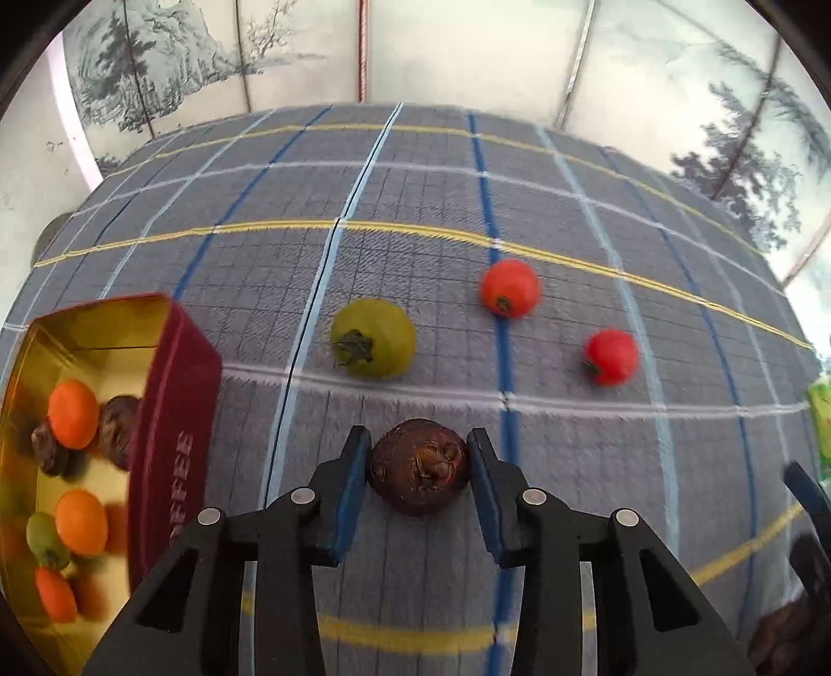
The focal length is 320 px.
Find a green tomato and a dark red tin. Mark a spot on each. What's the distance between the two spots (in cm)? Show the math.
Green tomato: at (373, 338), depth ≈ 12.5 cm
Dark red tin: at (172, 416), depth ≈ 9.7 cm
Offset across the image ≈ 8.5 cm
Depth offset = 12.5 − 9.7 = 2.8 cm
Straight-line distance = √(offset across the image² + depth offset²) = √(8.5² + 2.8²) = 8.9 cm
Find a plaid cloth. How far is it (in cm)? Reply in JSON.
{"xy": [426, 197], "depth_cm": 22.8}
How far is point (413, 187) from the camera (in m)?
0.235
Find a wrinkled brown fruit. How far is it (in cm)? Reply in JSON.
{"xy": [419, 465], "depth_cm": 9.7}
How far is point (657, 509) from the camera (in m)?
0.119
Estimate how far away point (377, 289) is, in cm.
17.7
